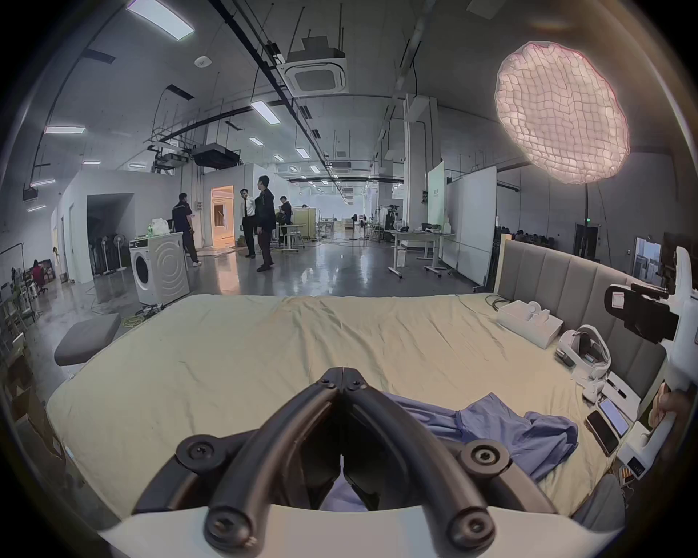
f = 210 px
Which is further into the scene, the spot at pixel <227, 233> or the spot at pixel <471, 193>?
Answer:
The spot at pixel <227, 233> is more distant.
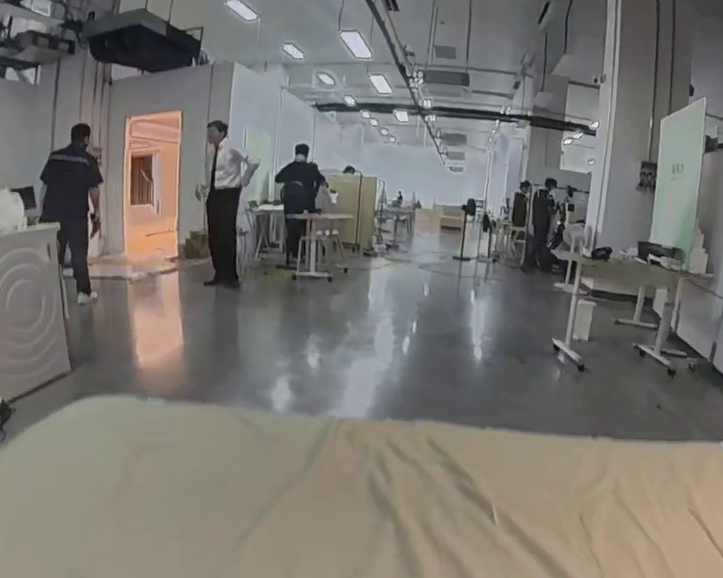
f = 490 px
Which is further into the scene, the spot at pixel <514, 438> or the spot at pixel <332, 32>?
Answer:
The spot at pixel <332, 32> is more distant.
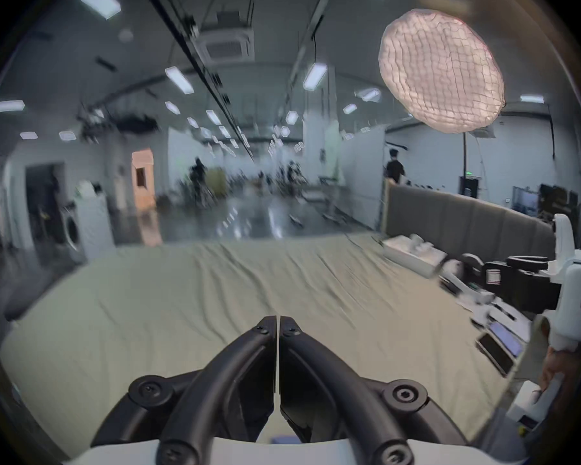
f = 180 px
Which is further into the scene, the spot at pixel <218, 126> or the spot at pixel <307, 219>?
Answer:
The spot at pixel <218, 126> is more distant.
